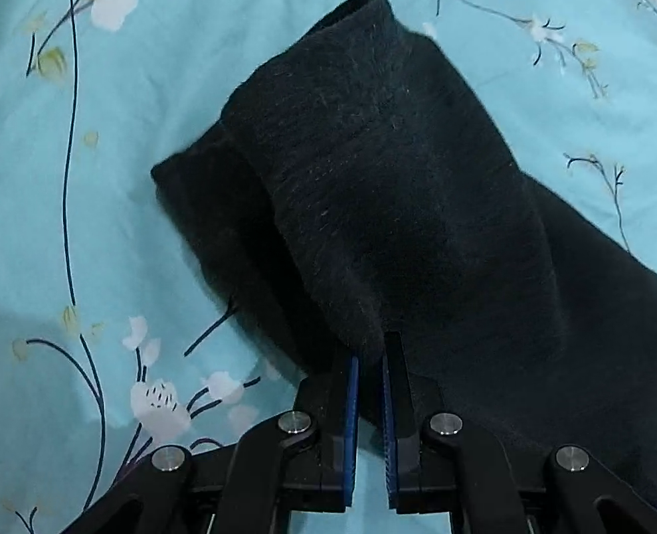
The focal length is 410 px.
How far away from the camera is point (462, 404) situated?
16.9 centimetres

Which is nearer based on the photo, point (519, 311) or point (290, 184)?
point (290, 184)

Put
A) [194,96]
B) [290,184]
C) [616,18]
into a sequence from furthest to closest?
[616,18] → [194,96] → [290,184]

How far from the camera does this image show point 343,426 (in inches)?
3.17

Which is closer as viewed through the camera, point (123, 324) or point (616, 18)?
point (123, 324)

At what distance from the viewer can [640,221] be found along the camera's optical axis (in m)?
0.24

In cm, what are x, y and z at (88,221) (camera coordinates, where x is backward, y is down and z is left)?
(-13.7, -1.5, 9.2)

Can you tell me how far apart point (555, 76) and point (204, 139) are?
0.24 meters

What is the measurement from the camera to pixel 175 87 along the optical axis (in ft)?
0.52

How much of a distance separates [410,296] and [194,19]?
16.2cm

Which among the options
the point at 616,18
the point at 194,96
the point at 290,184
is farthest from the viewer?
the point at 616,18

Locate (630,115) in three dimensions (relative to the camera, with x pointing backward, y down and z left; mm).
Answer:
(-256, -124, -251)

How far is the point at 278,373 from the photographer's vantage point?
146mm

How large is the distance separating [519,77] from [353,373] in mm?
229

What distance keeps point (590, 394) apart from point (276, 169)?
0.656 ft

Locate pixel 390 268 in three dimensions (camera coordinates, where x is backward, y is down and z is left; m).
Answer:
(-0.136, 0.001, -0.021)

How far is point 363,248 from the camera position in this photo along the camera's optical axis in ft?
0.42

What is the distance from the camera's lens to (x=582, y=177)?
0.23 meters

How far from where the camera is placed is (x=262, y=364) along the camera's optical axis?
0.14 m

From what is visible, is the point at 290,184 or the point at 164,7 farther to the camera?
the point at 164,7

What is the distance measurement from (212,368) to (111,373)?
0.04 metres

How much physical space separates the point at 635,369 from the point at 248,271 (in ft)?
0.75

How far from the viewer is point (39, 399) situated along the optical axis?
11.7 centimetres
